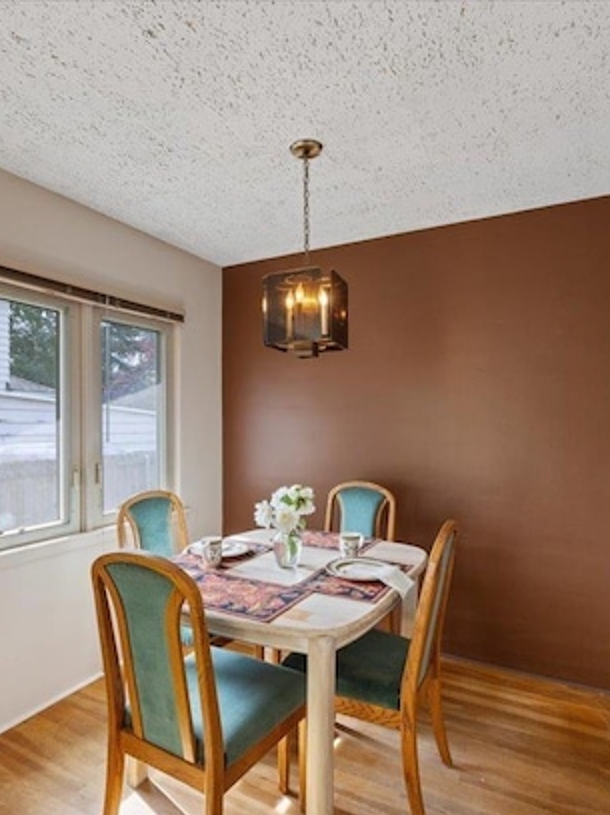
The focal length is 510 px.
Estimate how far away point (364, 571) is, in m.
1.983
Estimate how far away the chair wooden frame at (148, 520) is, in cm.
244.4
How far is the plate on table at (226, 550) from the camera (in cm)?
225.4
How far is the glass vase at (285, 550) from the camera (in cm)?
205.5
